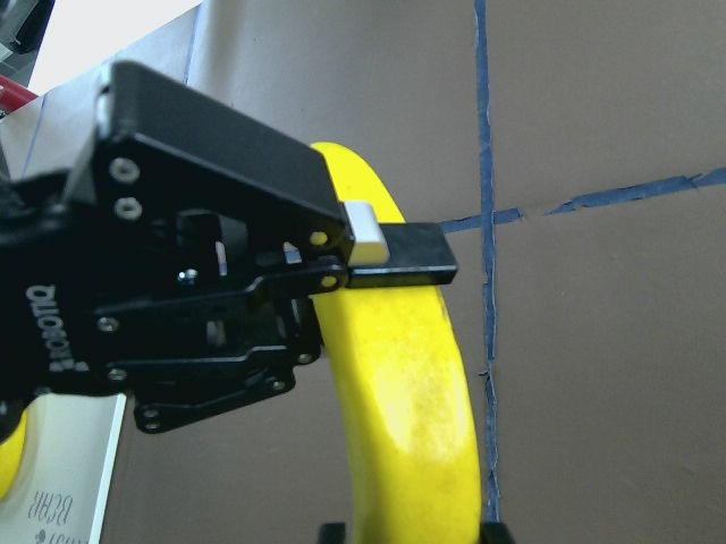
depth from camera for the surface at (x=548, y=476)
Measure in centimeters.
Estimated at 30.9 cm.
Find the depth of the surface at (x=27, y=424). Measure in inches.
It's about 24.9 in away.
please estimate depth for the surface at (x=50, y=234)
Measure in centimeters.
I'd estimate 12.1 cm.
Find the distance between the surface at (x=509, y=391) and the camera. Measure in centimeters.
The camera is 33.6 cm from the surface at (x=509, y=391).
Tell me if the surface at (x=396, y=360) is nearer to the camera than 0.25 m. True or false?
true
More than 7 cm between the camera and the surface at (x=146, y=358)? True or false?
true
